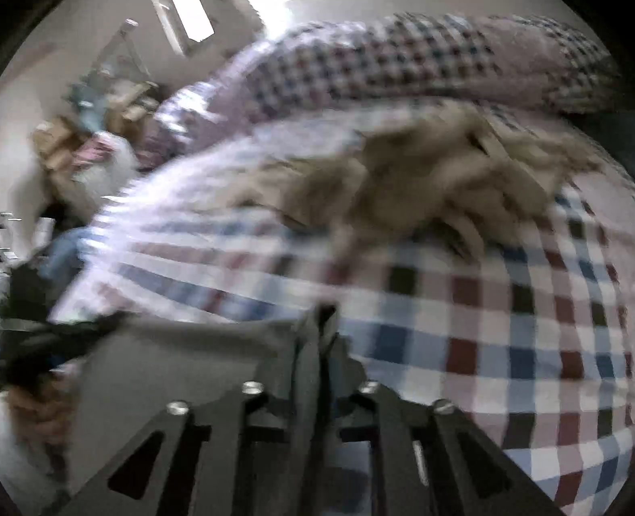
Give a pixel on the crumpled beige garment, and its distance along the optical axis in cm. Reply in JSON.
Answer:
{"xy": [429, 185], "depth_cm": 16.0}

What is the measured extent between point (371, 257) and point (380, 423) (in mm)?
144

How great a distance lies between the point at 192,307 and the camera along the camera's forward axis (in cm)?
21.0

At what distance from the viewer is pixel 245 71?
0.534 meters

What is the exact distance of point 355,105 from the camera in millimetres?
496

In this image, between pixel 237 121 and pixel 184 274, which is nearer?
pixel 184 274

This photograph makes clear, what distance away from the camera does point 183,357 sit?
5.93 inches

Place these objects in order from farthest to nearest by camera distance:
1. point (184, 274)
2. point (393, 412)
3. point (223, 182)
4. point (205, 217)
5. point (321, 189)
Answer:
point (223, 182) → point (205, 217) → point (184, 274) → point (321, 189) → point (393, 412)

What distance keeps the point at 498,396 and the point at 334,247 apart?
6.34 inches

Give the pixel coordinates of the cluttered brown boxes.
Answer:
[75, 137]

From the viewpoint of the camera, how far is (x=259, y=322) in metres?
0.165

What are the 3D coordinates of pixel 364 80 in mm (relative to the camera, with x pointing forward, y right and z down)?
(478, 113, -429)

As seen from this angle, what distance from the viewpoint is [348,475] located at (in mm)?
90

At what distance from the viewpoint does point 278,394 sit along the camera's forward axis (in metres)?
0.077

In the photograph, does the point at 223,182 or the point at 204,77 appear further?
the point at 204,77

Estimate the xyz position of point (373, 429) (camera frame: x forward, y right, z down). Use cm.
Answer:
(6.1, 1.8, 5.2)

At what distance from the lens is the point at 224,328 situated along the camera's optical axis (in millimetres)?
157

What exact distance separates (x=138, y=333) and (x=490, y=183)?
322mm

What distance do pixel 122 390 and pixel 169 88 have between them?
171.3 centimetres
